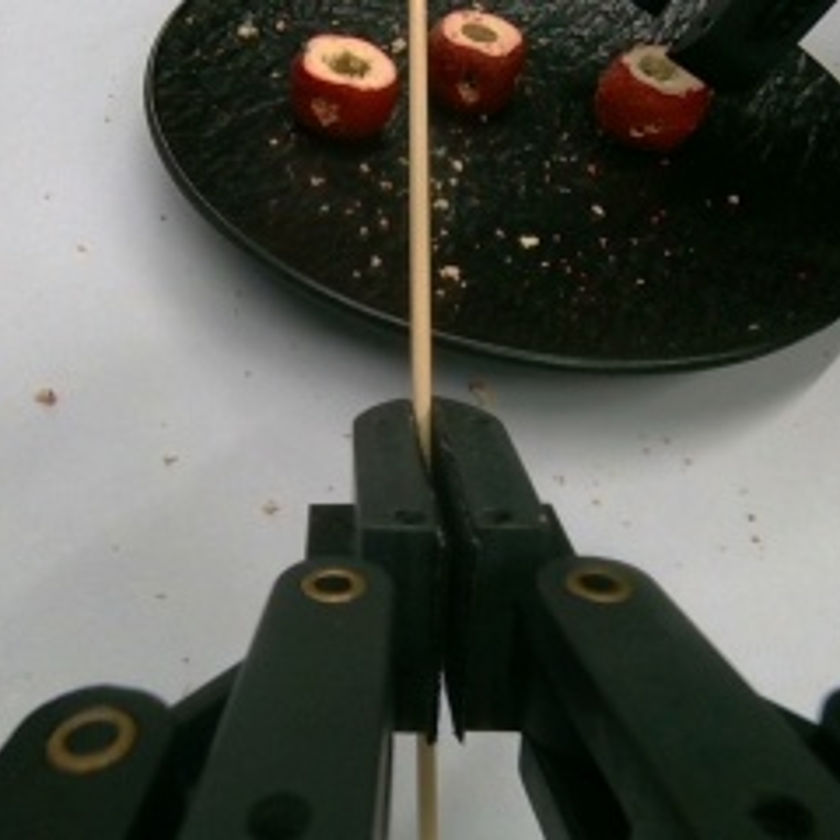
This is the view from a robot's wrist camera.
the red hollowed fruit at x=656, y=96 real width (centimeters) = 3.0
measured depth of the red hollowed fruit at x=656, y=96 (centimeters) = 21.2
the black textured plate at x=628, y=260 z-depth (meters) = 0.194
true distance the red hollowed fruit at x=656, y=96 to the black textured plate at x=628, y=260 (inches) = 2.2
